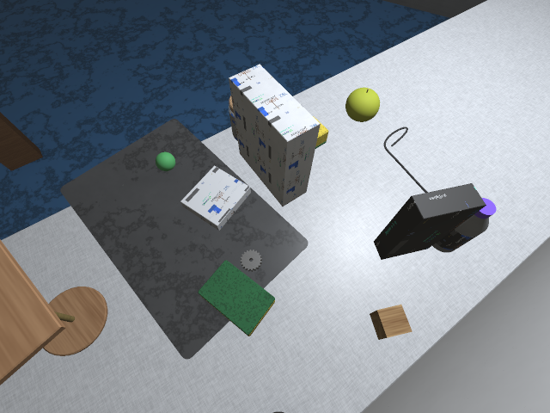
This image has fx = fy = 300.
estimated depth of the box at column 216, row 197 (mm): 582
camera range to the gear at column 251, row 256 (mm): 541
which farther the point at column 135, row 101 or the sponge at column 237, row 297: point at column 135, row 101
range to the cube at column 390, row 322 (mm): 463
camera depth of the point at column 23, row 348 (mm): 228
